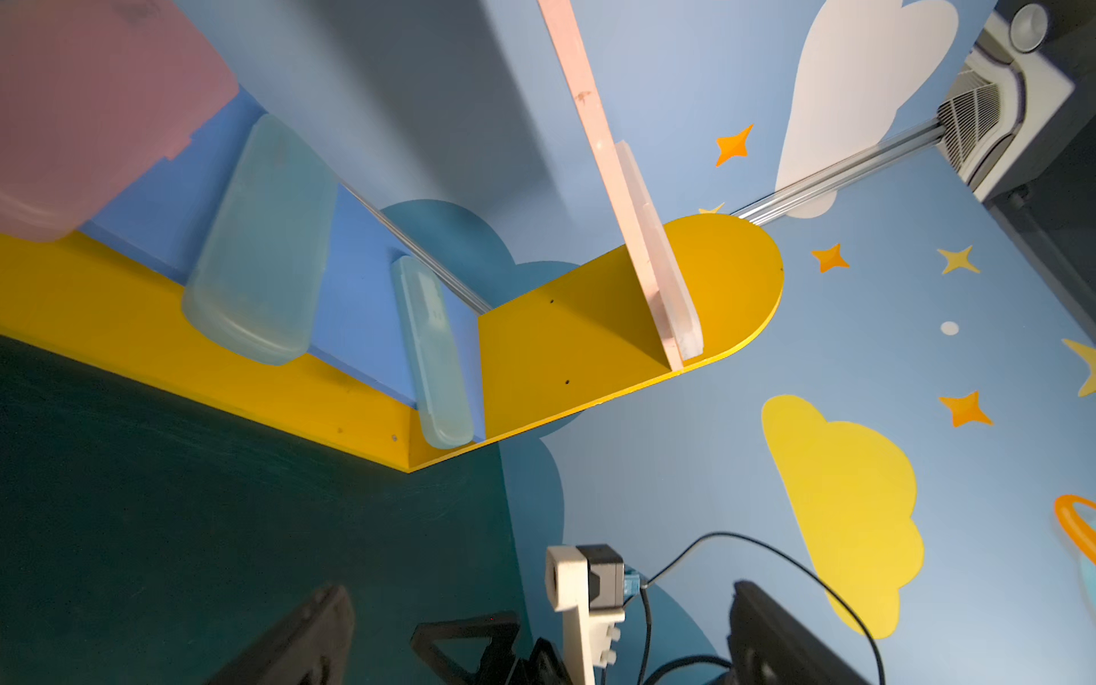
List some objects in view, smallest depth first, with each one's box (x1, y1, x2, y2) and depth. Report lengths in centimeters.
1. translucent teal plastic bin: [183, 114, 337, 365], 25.9 cm
2. translucent teal plastic bin: [392, 256, 473, 449], 41.5 cm
3. yellow wooden shelf: [0, 215, 783, 472], 50.4 cm

